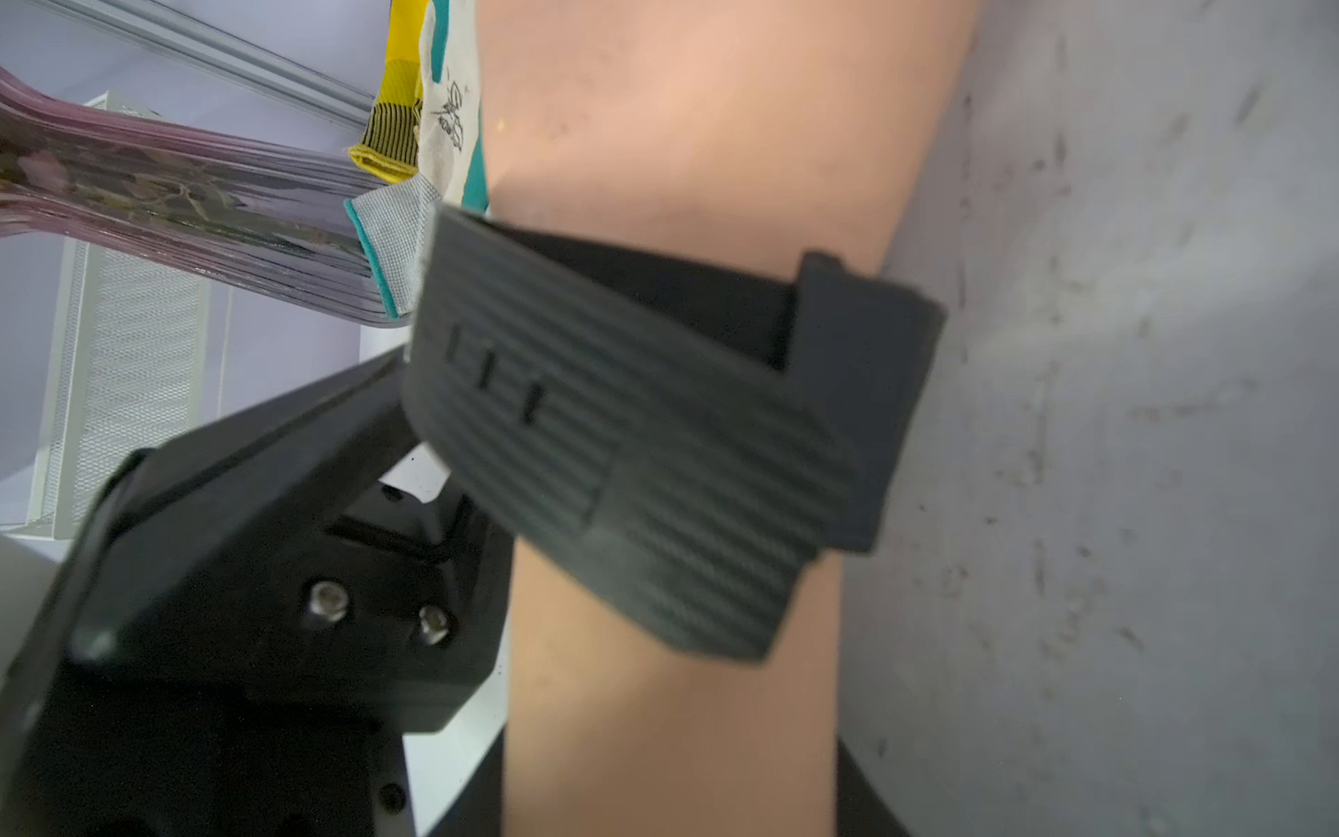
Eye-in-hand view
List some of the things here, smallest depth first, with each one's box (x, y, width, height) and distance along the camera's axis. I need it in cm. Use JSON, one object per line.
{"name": "white and teal packet", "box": [345, 0, 144, 320], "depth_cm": 27.3}
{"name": "pink transparent plastic package", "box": [0, 69, 391, 257], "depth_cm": 28.3}

